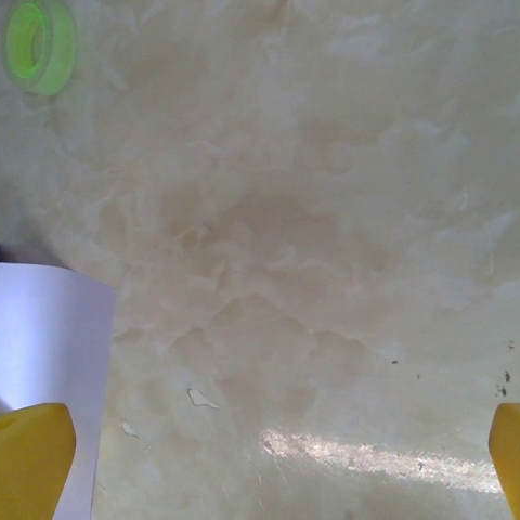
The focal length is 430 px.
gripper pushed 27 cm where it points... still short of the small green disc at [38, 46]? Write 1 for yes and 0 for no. 0
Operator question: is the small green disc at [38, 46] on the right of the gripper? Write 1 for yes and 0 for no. 0
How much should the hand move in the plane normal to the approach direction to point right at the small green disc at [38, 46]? left by 12.3 cm and up by 7.9 cm
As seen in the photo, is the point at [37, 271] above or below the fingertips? above
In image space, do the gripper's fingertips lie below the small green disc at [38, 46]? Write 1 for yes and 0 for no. 1
